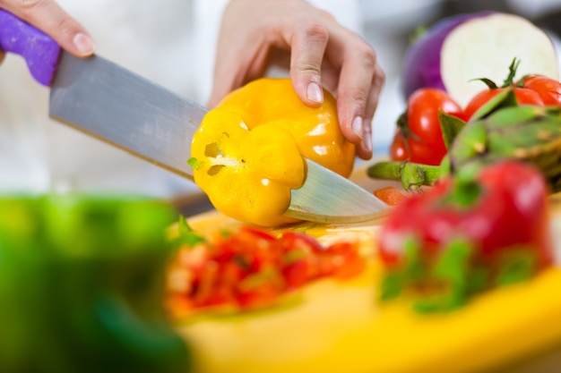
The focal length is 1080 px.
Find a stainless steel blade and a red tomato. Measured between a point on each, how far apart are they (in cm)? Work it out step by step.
Stainless steel blade: at (173, 132), depth: about 66.2 cm
Red tomato: at (492, 92), depth: about 66.0 cm
Gap across the image: about 19.6 cm
Depth gap = 66.2 - 66.0 = 0.2 cm
Total distance = sqrt(gap across the image^2 + depth gap^2) = sqrt(19.6^2 + 0.2^2) = 19.6 cm
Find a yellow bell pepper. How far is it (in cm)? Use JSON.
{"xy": [264, 149], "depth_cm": 60.6}
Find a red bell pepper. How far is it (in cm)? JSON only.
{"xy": [468, 235], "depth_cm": 43.5}
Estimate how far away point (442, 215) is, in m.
0.442
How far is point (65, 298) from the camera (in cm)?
40.2
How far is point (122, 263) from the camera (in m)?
0.406
